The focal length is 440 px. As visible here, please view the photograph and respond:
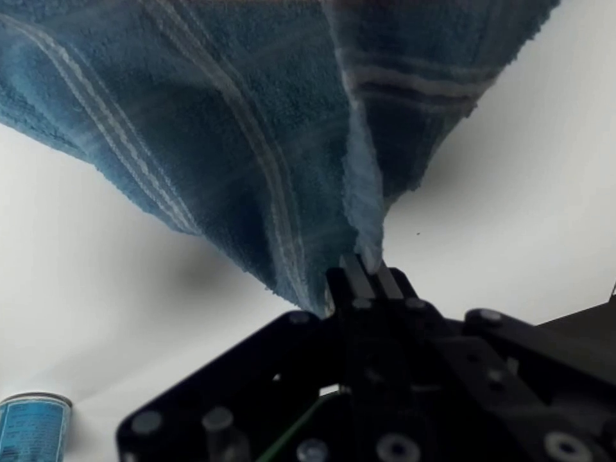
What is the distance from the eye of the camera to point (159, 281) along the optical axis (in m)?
0.312

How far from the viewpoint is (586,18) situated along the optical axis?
23.5cm

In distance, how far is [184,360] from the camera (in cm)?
40.5

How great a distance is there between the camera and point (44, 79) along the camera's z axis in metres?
0.179

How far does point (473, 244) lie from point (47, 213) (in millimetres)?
310

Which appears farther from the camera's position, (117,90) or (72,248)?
(72,248)

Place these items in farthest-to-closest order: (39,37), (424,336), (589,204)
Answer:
(589,204), (39,37), (424,336)

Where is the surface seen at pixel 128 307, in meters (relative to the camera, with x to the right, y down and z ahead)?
(-0.138, 0.059, 0.327)

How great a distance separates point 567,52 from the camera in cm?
24.8

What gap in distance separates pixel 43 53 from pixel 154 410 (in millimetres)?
161

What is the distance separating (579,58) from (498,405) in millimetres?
241

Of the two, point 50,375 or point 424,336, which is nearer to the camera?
point 424,336

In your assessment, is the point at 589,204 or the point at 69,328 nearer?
the point at 69,328

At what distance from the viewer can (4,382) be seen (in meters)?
0.367

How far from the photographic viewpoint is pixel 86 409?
1.437ft

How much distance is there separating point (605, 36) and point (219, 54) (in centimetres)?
20.6

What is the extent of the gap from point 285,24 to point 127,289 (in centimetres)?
21.5

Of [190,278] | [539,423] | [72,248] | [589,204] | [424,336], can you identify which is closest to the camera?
[539,423]

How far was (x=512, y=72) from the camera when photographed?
0.249 m

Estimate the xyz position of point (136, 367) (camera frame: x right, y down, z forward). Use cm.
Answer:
(-15.9, 12.7, 39.6)

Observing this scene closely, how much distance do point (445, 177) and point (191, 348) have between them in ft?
0.851

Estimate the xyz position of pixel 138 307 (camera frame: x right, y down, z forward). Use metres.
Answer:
(-0.130, 0.059, 0.329)

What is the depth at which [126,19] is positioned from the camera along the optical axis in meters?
0.175
